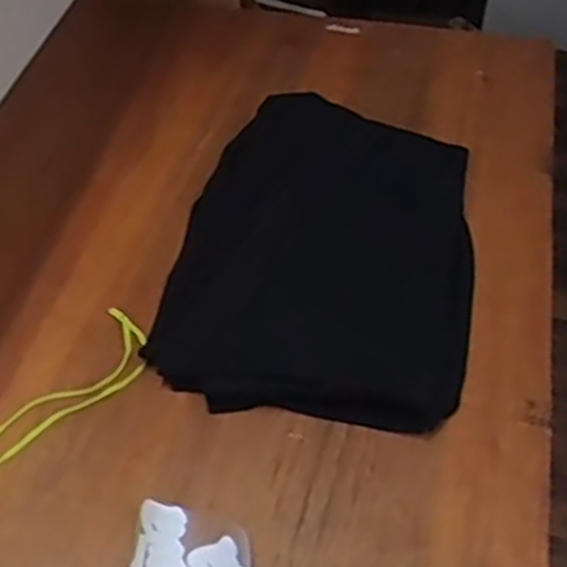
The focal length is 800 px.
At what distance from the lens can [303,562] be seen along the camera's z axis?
853mm

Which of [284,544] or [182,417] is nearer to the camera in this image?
[284,544]

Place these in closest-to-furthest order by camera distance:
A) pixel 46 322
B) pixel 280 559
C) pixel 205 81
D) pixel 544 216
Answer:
pixel 280 559, pixel 46 322, pixel 544 216, pixel 205 81

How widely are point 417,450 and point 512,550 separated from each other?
0.495 feet

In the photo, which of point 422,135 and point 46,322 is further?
point 422,135

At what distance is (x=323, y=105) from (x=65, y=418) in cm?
59.2

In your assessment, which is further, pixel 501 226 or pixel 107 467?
pixel 501 226

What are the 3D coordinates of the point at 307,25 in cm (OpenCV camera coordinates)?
(4.4, -46.2, 143.0)

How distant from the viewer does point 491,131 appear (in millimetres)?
1302

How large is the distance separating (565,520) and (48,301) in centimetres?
118.0

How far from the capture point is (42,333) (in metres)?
1.047

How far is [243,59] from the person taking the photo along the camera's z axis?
140.0cm

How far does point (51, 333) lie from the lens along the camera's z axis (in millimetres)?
1047

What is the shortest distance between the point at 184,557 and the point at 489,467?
0.352 meters

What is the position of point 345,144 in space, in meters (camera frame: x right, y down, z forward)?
(0.092, -0.207, 1.186)

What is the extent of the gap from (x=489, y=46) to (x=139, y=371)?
0.857 metres

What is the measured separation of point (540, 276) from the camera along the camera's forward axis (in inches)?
44.97

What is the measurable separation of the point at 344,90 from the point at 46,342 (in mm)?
660

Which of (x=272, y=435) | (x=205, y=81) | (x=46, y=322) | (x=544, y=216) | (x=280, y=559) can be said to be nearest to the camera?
(x=280, y=559)

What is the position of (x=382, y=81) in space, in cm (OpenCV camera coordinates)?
(16.7, -34.2, 134.6)

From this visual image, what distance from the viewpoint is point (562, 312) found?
202.8 centimetres

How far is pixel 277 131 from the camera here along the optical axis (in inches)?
46.75

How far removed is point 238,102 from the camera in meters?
1.333
